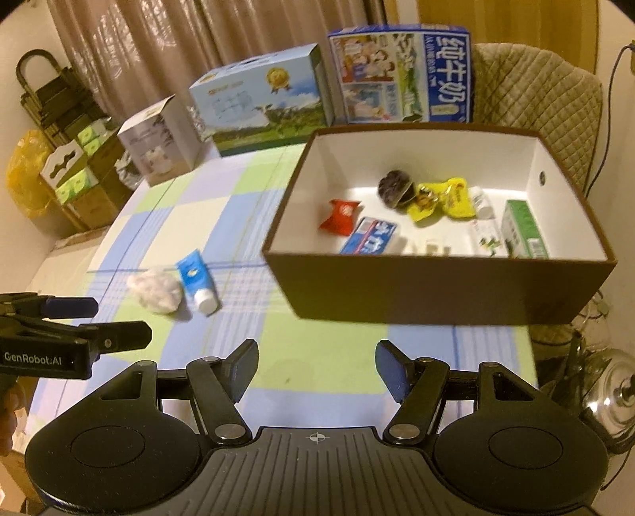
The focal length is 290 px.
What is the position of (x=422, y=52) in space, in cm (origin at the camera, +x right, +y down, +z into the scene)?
(20.2, -42.4, 42.3)

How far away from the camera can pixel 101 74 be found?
1175 millimetres

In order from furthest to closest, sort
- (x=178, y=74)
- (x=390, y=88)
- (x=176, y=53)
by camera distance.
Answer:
(x=178, y=74) → (x=176, y=53) → (x=390, y=88)

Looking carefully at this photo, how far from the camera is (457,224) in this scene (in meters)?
0.38

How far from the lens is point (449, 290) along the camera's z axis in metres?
0.25

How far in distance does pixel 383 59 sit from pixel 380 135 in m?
0.24

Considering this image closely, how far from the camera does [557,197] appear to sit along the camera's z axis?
28.1 centimetres

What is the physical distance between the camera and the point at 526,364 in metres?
0.25

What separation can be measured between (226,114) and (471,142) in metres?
0.50

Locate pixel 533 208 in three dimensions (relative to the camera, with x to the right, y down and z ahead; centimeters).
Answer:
(33.6, -10.3, 36.3)

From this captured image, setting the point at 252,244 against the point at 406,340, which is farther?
the point at 252,244

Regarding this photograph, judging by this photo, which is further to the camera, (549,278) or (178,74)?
(178,74)

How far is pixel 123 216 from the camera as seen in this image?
0.63 meters

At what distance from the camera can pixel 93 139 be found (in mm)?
1108

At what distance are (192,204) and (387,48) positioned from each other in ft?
1.66

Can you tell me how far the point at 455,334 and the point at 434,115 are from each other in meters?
0.48

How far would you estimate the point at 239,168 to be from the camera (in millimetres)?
607

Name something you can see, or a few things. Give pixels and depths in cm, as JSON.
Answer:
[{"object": "brown box", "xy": [437, 290], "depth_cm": 25.2}, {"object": "blue pack", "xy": [369, 236], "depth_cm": 36.2}, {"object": "red packet", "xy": [340, 214], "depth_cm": 41.1}]
